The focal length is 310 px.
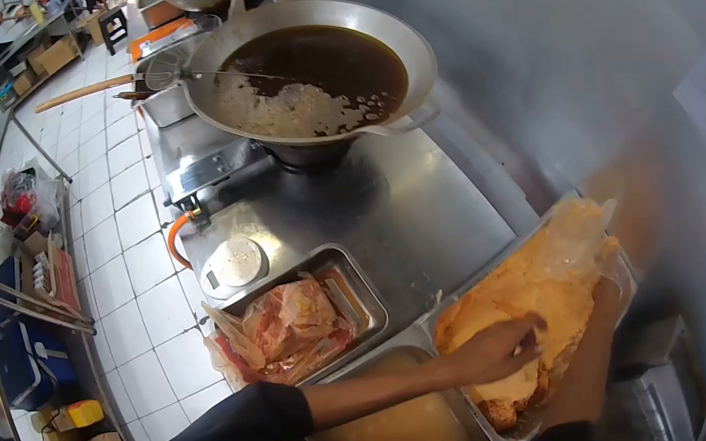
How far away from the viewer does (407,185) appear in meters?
0.77

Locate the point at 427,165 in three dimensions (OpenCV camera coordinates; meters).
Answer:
(0.194, -0.142, 0.784)

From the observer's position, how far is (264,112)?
1.745 feet

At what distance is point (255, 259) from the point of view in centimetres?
60.7

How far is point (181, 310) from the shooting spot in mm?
1342

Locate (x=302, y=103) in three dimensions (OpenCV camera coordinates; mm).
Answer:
(-95, -216, 543)

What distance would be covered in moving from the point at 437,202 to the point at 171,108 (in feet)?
2.50

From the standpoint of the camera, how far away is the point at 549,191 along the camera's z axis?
0.74m

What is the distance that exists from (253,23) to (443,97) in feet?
1.90

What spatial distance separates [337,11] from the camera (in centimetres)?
65.1

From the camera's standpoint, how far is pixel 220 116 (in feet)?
1.74

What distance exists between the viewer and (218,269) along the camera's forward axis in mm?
597

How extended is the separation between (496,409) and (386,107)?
0.59 m

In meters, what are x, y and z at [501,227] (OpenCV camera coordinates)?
(0.378, 0.019, 0.727)

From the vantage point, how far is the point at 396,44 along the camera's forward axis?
63.0 centimetres

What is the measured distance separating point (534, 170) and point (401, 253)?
1.467ft

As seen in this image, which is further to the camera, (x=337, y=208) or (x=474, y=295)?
(x=337, y=208)

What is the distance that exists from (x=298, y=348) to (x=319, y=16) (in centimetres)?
77.0

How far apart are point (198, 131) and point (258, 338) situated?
1.889 feet
